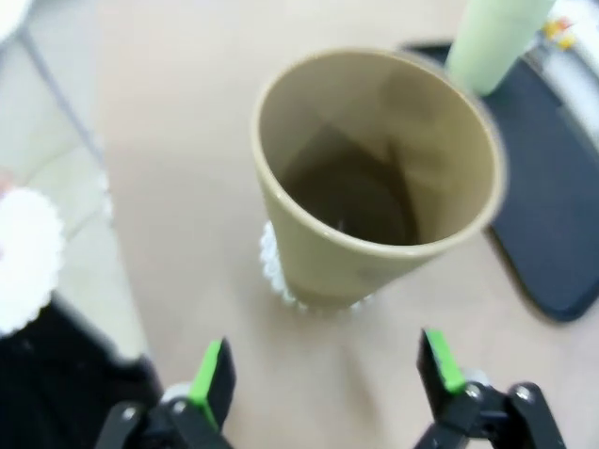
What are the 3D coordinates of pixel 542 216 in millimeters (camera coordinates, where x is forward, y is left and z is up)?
(283, -242, 10)

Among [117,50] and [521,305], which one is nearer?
[521,305]

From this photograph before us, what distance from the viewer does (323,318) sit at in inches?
9.31

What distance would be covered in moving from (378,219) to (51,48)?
7.998ft

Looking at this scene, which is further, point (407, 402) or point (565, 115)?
point (565, 115)

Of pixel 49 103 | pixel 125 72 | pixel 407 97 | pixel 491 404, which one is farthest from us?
pixel 49 103

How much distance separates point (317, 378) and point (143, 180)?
21.1cm

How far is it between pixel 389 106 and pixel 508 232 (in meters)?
0.21

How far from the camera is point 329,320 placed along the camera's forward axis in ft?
0.78

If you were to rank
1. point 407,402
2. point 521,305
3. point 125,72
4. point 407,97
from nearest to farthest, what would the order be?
point 407,97
point 407,402
point 521,305
point 125,72

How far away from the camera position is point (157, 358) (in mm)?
217

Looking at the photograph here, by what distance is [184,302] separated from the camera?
0.23 meters

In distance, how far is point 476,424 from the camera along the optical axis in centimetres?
8.2

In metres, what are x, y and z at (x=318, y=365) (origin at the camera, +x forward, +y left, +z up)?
(0.223, -0.013, -0.097)

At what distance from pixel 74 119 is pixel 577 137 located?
5.931 feet

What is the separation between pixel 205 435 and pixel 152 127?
0.937 feet

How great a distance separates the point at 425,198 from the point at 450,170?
1.09 inches

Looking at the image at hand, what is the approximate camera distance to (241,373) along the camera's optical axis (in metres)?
0.22

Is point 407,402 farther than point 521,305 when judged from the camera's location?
No

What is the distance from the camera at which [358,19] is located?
1.269ft

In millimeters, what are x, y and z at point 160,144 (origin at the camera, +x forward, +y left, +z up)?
(286, 124, 72)

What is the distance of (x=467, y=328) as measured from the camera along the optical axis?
238 millimetres

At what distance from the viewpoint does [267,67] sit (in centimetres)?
33.3
